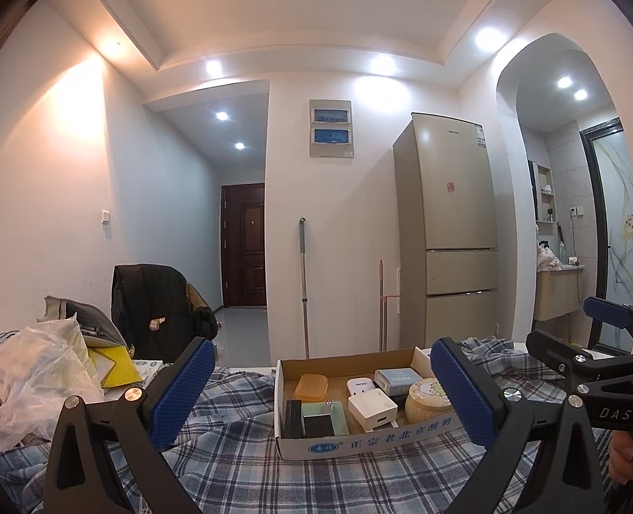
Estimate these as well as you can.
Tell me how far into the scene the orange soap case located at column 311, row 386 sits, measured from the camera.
1 foot
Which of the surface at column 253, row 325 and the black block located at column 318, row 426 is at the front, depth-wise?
The black block located at column 318, row 426
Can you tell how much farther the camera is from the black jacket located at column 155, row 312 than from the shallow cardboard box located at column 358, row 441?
3 feet
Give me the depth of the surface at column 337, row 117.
6 feet
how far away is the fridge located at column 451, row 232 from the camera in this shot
4 feet
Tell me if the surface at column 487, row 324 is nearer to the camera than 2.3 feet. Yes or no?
No
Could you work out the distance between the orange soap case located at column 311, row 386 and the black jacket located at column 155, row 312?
4 feet
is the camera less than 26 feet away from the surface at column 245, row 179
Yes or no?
Yes
